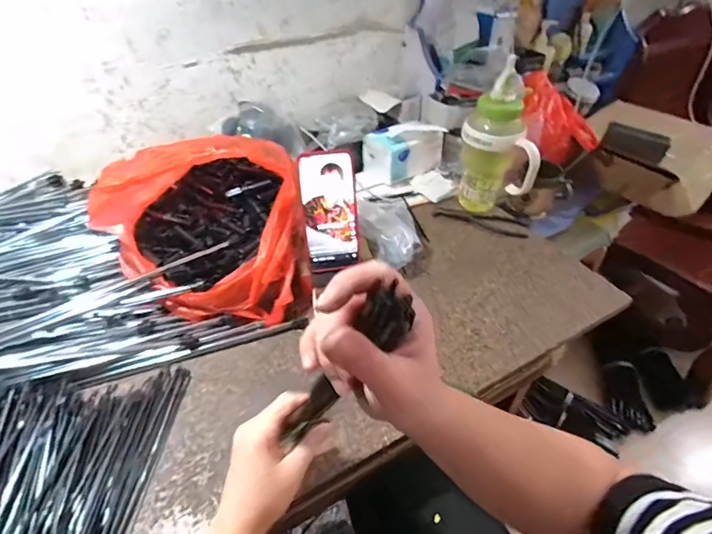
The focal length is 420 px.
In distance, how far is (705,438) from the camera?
215.6cm

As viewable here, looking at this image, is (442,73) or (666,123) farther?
(666,123)

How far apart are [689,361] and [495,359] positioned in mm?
1279

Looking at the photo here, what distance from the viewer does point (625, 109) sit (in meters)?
1.21

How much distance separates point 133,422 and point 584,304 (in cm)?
63.5

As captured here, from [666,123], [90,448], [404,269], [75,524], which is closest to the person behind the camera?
[75,524]

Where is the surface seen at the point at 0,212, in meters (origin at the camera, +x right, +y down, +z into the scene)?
(-0.581, -0.088, 0.679)

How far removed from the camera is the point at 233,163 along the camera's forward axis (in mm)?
651

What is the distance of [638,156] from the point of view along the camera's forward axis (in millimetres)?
906

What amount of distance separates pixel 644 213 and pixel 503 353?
0.92 meters

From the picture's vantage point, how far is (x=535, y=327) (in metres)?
0.61

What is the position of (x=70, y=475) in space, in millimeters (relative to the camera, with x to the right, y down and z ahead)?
(-290, 211, 421)

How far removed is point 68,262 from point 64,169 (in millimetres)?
180

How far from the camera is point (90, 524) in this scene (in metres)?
0.40

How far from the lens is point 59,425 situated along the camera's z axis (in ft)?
1.45

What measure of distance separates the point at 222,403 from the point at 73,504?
16.5cm

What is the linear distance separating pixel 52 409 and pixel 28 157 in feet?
1.60

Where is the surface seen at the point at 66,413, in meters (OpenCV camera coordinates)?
(-0.316, 0.160, 0.453)

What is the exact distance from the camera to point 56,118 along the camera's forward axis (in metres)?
0.69

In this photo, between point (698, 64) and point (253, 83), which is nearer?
point (253, 83)

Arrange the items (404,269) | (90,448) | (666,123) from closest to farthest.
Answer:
(90,448), (404,269), (666,123)

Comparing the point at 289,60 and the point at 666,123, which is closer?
the point at 289,60

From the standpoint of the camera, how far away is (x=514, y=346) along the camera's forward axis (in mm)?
581
